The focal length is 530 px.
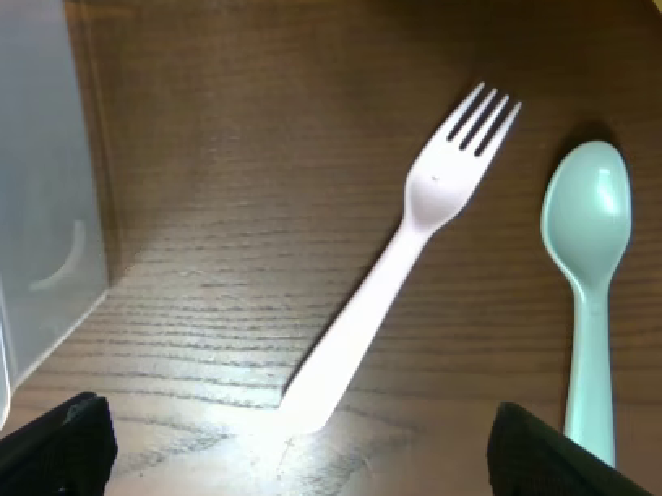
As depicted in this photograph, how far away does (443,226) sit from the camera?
216 mm

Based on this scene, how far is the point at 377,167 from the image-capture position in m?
0.211

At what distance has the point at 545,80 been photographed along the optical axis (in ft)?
0.669

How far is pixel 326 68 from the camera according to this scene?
20.3 centimetres

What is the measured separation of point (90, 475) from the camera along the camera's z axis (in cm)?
8.4

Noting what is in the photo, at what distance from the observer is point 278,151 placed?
210 mm

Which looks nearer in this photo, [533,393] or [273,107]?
[273,107]

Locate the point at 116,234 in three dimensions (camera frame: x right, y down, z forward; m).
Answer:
(-0.091, -0.006, 0.217)

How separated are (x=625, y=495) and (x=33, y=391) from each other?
0.244 m

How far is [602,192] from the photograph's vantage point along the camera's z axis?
0.664ft

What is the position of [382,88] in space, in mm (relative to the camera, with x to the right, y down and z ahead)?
(19, -61, 204)

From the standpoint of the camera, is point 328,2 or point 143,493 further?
point 143,493

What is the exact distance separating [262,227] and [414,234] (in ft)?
0.202

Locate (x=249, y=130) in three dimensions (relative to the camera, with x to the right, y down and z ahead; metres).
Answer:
(-0.033, -0.047, 0.208)

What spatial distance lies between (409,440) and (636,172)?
14.4 centimetres

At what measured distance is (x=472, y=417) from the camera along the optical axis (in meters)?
0.235

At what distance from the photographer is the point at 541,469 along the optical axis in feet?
0.245

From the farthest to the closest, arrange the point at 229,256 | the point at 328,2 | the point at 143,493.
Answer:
the point at 143,493 → the point at 229,256 → the point at 328,2

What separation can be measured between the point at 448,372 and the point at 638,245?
9.1 centimetres

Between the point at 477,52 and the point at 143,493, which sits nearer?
the point at 477,52

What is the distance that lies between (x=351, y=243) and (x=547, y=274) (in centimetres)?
8.1

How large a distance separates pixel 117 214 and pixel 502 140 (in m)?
0.157

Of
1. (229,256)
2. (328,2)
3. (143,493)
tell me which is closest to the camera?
(328,2)
